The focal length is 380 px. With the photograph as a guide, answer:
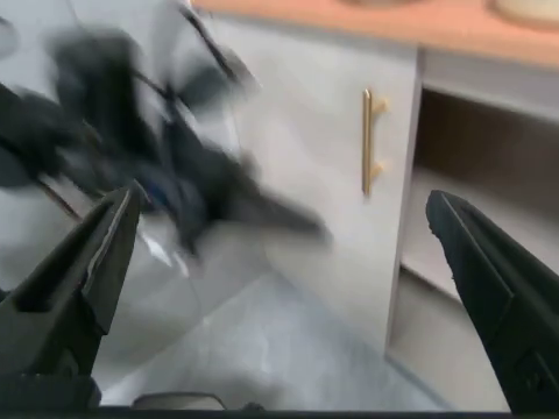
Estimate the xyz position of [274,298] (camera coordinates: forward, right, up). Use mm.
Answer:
(1027, -14, -240)

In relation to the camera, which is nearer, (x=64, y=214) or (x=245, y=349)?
(x=64, y=214)

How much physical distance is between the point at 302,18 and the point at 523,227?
1.555 feet

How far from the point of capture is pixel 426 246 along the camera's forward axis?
0.612m

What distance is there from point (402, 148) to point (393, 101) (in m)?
0.061

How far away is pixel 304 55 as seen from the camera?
1.635ft

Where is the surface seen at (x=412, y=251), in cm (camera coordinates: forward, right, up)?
(60.8, 20.9, -6.7)

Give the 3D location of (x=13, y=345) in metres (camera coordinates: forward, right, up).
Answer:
(0.063, -0.046, -0.024)

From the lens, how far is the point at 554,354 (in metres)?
0.073

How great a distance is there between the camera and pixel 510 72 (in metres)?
0.330

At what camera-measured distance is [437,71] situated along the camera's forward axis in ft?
1.264

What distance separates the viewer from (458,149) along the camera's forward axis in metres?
0.771

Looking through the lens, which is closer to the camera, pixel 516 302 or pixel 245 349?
pixel 516 302

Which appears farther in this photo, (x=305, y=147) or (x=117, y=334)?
(x=117, y=334)

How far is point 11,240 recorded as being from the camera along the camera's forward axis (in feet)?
2.103

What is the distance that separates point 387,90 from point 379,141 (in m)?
0.073

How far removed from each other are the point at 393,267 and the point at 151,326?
61.2 cm

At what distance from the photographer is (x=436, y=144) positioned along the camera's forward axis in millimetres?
789

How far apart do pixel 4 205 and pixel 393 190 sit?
62.1 cm

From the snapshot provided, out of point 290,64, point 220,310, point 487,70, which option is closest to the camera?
point 487,70

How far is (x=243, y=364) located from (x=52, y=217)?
21.44 inches

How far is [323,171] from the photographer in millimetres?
613

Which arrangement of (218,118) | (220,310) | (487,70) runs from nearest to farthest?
(487,70) → (218,118) → (220,310)
